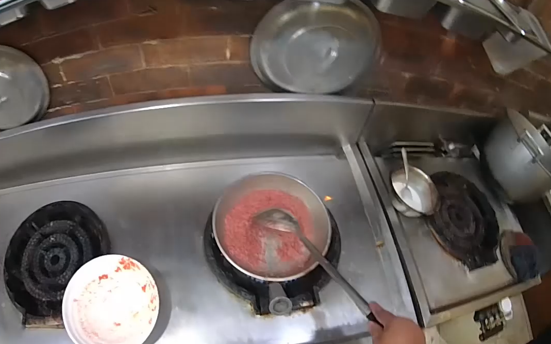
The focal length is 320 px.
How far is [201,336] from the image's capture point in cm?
60.7

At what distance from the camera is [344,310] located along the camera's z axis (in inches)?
26.96

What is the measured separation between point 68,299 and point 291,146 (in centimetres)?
74.8

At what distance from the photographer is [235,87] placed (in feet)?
2.712

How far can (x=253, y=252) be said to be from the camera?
2.412 ft

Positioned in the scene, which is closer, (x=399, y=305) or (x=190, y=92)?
(x=399, y=305)

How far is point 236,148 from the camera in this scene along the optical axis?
911 mm

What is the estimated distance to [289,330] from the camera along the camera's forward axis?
63.4 cm

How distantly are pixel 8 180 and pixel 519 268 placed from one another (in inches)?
65.28

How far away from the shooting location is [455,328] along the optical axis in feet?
4.265

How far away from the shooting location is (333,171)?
3.090 feet

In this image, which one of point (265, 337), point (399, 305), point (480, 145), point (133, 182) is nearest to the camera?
point (265, 337)

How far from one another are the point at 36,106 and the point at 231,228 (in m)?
0.636

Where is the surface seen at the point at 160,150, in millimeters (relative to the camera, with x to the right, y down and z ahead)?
(-316, -66, 840)

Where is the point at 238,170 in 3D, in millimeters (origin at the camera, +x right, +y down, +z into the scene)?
(-100, -6, 874)

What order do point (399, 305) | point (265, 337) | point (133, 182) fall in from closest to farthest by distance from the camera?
point (265, 337), point (399, 305), point (133, 182)

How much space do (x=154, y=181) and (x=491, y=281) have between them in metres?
1.035

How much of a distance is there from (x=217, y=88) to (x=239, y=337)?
61.9 centimetres

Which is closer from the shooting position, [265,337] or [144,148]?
[265,337]

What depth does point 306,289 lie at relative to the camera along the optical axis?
693 mm

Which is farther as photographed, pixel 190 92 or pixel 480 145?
pixel 480 145

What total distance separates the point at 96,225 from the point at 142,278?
224 mm

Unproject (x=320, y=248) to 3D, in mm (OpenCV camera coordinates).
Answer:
(105, 177, 724)
